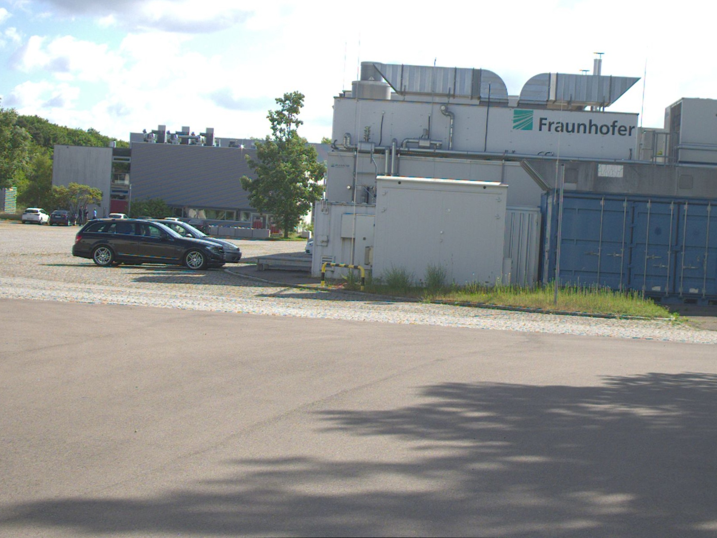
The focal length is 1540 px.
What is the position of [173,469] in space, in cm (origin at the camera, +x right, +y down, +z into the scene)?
(-106, 114, 885)

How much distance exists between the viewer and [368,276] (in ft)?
119

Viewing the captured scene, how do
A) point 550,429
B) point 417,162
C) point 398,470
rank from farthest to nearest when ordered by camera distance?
point 417,162 → point 550,429 → point 398,470

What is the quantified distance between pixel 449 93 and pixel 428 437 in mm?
33439

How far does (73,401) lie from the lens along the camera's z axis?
11.5 metres

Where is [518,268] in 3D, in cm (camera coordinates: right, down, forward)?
(378, -1, 3631)

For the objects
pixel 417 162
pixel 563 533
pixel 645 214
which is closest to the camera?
pixel 563 533

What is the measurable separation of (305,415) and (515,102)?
3264 centimetres

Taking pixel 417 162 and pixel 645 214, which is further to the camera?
pixel 417 162

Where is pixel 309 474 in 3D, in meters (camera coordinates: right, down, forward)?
(-0.29, 1.19, 8.98)

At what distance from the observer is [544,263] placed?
39.2m

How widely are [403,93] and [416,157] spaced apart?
22.4 ft

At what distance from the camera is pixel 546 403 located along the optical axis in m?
12.9

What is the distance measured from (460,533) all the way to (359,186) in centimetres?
3544

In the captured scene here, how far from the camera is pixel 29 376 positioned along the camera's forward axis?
1289 cm

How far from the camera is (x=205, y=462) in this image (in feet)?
30.1

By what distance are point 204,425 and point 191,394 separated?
1.67 m

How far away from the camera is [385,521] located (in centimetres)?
783

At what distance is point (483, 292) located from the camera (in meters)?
33.9

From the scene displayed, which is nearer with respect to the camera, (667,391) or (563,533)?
(563,533)

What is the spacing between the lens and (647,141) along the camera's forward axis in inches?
1687

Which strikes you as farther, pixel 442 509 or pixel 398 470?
pixel 398 470

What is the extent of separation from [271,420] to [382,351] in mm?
6014
